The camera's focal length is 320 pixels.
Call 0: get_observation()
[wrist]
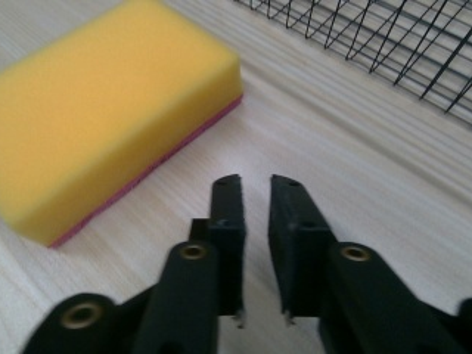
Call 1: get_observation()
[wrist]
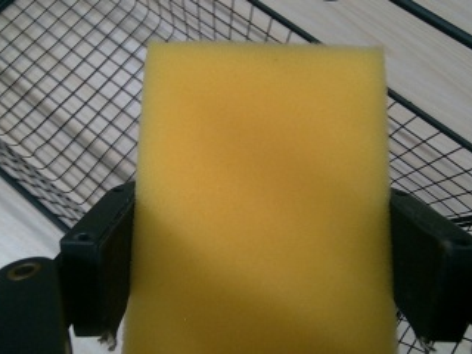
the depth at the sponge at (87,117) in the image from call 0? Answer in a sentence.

The z-distance from the camera to the sponge at (87,117) in the image from call 0 is 12.0 cm.

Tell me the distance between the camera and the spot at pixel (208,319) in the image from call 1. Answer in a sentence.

From where the picture was taken, the spot at pixel (208,319) in the image from call 1 is about 7.8 cm away.

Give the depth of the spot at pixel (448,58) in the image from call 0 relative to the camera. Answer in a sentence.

The spot at pixel (448,58) in the image from call 0 has a depth from the camera of 16.9 cm.

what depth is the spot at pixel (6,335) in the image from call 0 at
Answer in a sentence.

Seen from the camera, the spot at pixel (6,335) in the image from call 0 lies at a depth of 11.3 cm.

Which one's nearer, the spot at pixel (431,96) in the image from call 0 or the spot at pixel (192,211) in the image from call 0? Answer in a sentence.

In the depth comparison of the spot at pixel (431,96) in the image from call 0 and the spot at pixel (192,211) in the image from call 0, the closer one is the spot at pixel (192,211) in the image from call 0.

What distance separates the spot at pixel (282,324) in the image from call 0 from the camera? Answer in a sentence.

Seen from the camera, the spot at pixel (282,324) in the image from call 0 lies at a depth of 11.5 cm.

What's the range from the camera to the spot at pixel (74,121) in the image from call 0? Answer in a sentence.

Looking through the camera, the spot at pixel (74,121) in the image from call 0 is about 11.9 cm away.

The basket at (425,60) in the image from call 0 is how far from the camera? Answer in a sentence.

The camera depth at the basket at (425,60) in the image from call 0 is 16.9 cm.

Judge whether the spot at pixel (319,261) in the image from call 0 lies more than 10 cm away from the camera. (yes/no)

No

